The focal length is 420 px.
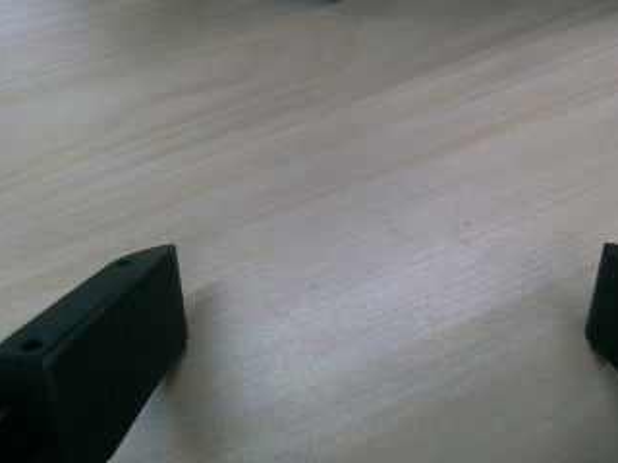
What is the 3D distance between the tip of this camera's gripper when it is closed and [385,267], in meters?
0.007

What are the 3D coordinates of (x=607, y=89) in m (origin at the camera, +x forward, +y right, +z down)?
(0.143, 0.109, -0.052)

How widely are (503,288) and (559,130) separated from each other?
64 millimetres

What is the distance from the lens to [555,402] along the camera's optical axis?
0.100 metres

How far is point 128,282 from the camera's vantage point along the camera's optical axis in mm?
76

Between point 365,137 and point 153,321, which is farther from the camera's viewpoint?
point 365,137

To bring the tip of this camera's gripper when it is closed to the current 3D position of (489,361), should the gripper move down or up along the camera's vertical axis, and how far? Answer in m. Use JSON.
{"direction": "down", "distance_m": 0.027}

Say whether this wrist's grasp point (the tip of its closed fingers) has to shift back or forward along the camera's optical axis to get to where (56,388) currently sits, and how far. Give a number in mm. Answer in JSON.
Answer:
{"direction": "back", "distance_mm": 54}

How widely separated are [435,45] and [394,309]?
0.108 m

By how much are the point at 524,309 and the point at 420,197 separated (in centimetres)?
4.4

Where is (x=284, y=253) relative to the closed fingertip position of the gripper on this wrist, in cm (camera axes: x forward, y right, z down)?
(1.0, -2.6, 0.0)

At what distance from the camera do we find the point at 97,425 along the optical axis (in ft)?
0.215

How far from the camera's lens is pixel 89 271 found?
0.123m

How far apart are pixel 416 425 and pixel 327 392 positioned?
0.023m

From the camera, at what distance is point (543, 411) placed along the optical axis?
9.9 centimetres

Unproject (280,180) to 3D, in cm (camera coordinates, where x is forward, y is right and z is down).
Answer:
(13.3, -0.8, -1.6)

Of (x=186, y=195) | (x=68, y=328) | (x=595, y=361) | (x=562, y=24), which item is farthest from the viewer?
(x=562, y=24)

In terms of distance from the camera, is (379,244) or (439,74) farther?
(439,74)

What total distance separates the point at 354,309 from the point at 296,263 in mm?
21

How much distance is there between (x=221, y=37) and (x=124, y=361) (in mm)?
135

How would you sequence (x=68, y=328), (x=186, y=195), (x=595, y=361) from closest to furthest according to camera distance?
(x=68, y=328), (x=595, y=361), (x=186, y=195)

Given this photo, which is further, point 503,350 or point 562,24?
point 562,24

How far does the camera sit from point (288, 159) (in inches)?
5.37

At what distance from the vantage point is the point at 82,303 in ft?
0.225

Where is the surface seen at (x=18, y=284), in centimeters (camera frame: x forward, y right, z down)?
(12.3, -8.1, 1.5)

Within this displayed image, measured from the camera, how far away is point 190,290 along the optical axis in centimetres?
11.9

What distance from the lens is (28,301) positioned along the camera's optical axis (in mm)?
121
